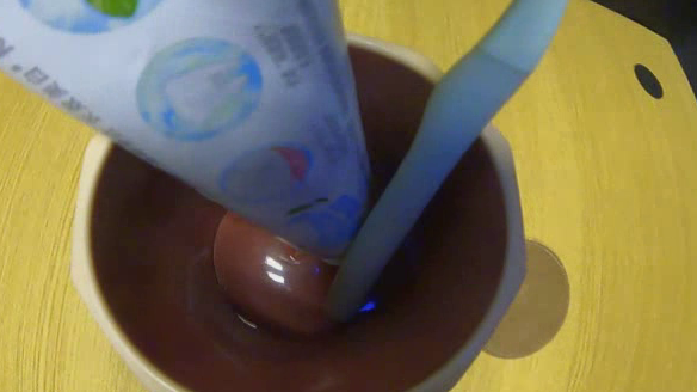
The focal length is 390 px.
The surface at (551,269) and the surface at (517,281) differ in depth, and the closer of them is the surface at (517,281).
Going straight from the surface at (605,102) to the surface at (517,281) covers 53 centimeters.
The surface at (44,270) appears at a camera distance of 28 centimeters.
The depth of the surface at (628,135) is 44 centimeters.
